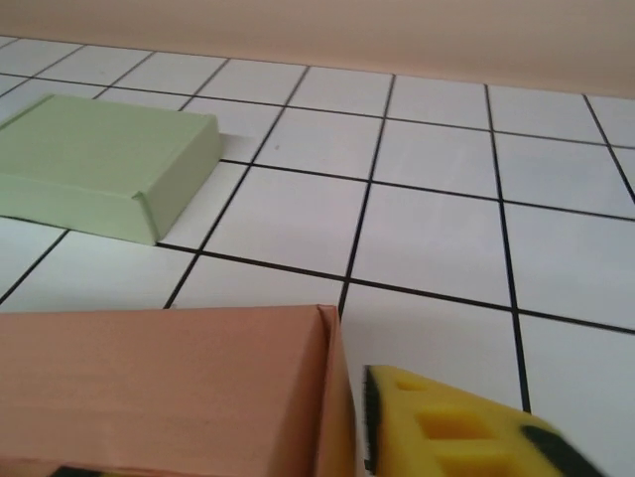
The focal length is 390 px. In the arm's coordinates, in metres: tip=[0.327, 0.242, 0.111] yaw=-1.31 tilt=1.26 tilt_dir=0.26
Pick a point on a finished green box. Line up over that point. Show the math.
Finished green box: at (95, 169)
Spot straight below the gripper: below the picture
Error right in the picture ≈ -0.149 m
Error up in the picture ≈ 0.173 m
Picture right, in the arm's axes = (cos(yaw), sin(yaw)) = (cos(-1.31), sin(-1.31)) = (0.258, -0.966)
Picture up, in the arm's axes = (-sin(yaw), cos(yaw)) = (0.966, 0.258)
Move = error right × picture right + error up × picture up = -0.149 × (0.258, -0.966) + 0.173 × (0.966, 0.258) = (0.129, 0.189) m
Target = tip + move = (0.327, 0.242) + (0.129, 0.189) = (0.456, 0.431) m
Length of the move = √(0.129² + 0.189²) = 0.229 m
Lined up before the move (within 0.02 m)? 0.229 ≥ 0.02, so no
